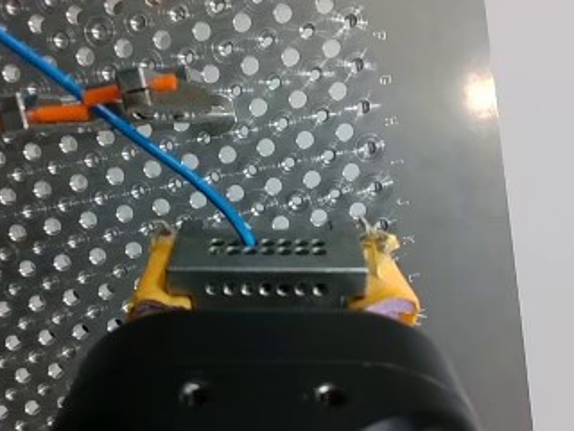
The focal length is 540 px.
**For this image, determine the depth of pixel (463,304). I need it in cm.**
31.3 centimetres

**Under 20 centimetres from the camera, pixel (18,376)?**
nope

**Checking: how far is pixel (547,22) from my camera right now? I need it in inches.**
11.7 inches

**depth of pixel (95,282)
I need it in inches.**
11.8 inches

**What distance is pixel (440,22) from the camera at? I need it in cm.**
28.5 centimetres

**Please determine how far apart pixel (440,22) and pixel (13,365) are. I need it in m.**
0.303 metres

